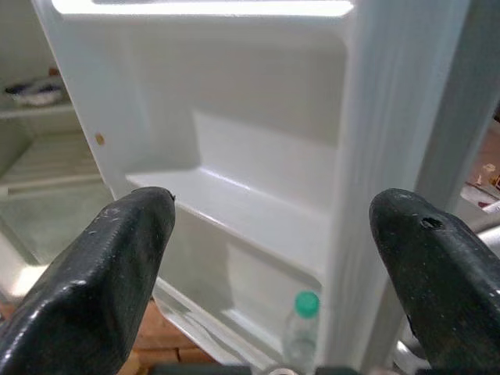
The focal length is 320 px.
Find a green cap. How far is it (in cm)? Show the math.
Position in the image: (306, 300)
Edges: (307, 291), (307, 318)
Size in pixels = 318 - 291 = 27 px
True size ~ 3.3 cm
Depth = focal length * true size / size in pixels = 320 * 3.3 / 27 = 39.1 cm
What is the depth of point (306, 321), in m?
0.416
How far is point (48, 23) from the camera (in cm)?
33.1
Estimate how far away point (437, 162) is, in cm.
22.9
